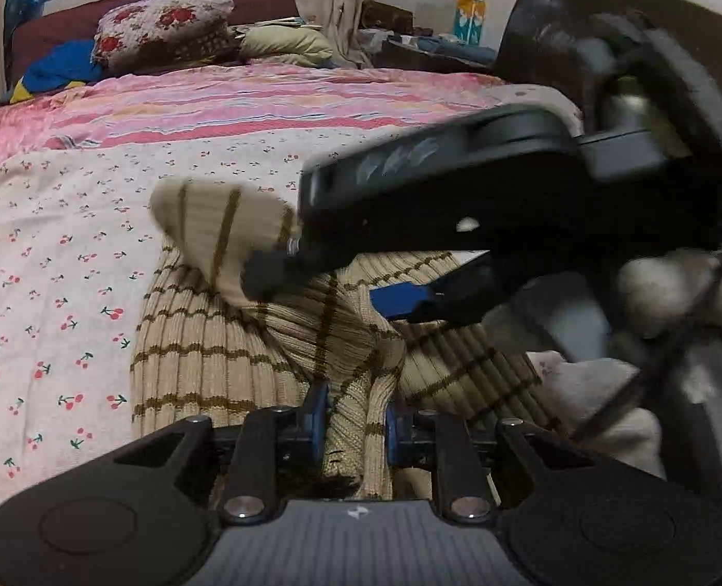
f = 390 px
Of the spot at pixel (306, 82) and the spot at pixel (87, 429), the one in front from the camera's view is the spot at pixel (87, 429).
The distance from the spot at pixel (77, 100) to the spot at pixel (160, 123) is 408 mm.
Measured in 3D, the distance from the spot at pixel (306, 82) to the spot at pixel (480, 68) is 940 mm.
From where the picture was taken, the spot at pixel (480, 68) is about 1349 mm away.
